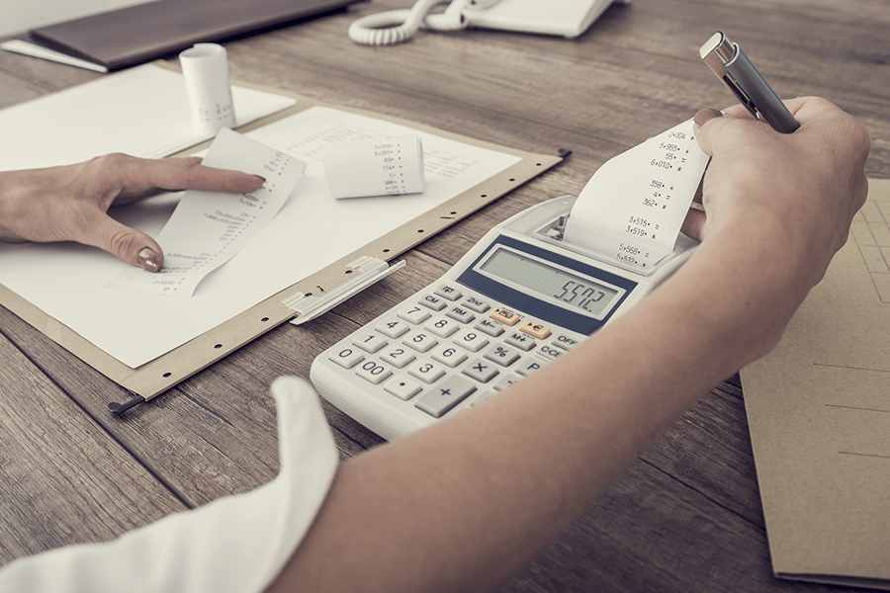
Question: What's the spatial distance between the clipboard clip located at <342, 292> and the small receipt slip located at <219, 215> in inches?
Answer: 5.2 in.

Question: Of the clipboard clip located at <342, 292> and the curled paper roll located at <375, 167>, which lies nearer to the camera?
Answer: The clipboard clip.

Question: teleop here, will the small receipt slip located at <219, 215> fit between the pads at 5 in open? (Y/N)
Answer: Y.

